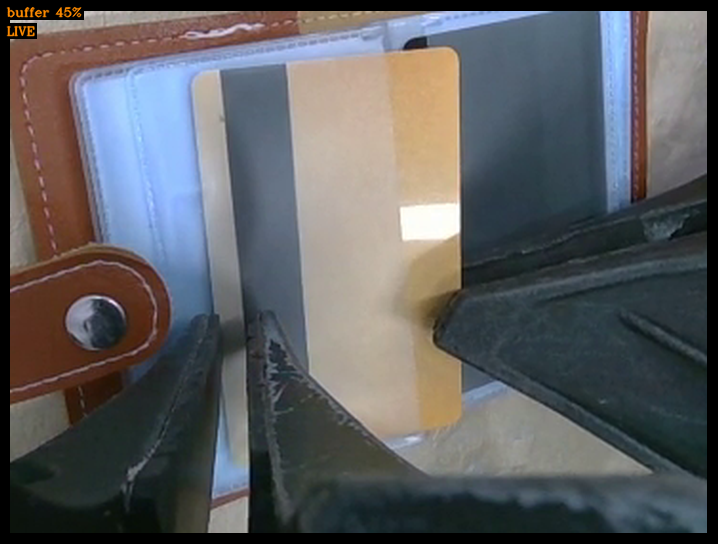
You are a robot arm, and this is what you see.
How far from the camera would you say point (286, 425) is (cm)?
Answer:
8.9 centimeters
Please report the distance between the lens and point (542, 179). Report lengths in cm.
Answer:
18.1 centimeters
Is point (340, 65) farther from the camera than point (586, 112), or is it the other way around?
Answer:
point (586, 112)
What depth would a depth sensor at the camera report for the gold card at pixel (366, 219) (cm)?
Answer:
15.3 centimeters
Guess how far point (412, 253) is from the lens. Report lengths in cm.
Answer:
16.0 centimeters
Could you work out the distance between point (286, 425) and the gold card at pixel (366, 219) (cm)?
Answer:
7.1 centimeters
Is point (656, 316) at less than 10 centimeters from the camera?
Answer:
no
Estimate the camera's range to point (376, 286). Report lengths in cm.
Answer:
15.9 centimeters
